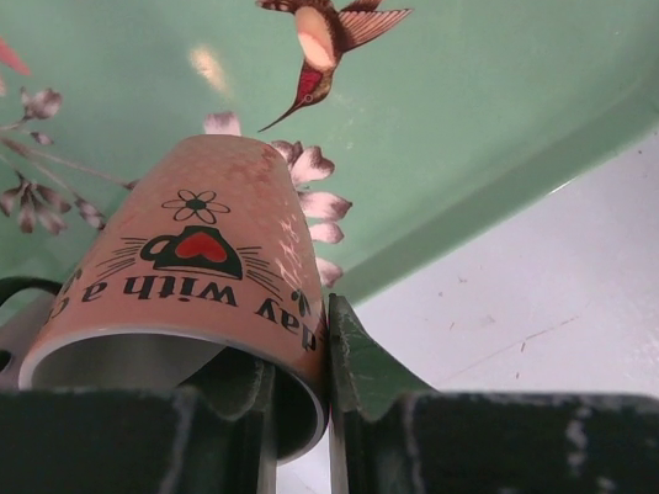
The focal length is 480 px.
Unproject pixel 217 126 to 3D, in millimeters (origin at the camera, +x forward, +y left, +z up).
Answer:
(214, 50, 54)

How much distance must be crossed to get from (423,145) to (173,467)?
0.183m

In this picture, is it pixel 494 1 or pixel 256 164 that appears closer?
pixel 256 164

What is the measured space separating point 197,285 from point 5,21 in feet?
0.635

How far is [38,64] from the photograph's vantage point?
0.214 metres

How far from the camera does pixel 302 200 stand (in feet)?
0.737

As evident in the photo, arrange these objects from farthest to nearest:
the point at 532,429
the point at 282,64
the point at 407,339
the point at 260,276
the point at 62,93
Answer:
the point at 407,339 → the point at 62,93 → the point at 282,64 → the point at 260,276 → the point at 532,429

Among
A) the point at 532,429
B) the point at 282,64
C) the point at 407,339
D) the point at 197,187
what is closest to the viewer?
the point at 532,429

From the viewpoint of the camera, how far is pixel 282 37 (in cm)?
19.1

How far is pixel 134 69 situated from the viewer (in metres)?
0.207

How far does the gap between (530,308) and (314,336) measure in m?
0.164

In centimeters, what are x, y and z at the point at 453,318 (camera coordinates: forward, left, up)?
(24.7, -6.3, -3.6)

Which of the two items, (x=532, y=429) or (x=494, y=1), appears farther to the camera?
(x=494, y=1)

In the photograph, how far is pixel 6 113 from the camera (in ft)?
0.749

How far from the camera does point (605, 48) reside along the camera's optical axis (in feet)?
0.575

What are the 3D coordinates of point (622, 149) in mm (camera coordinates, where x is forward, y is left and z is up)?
(178, -107, 36)

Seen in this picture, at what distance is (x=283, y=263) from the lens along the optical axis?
114mm

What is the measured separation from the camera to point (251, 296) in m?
0.099

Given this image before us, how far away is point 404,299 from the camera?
24.7cm

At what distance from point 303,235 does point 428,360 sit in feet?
0.506

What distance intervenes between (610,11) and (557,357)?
16.1cm

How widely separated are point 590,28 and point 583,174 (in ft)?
0.170

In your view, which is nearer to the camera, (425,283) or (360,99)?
(360,99)
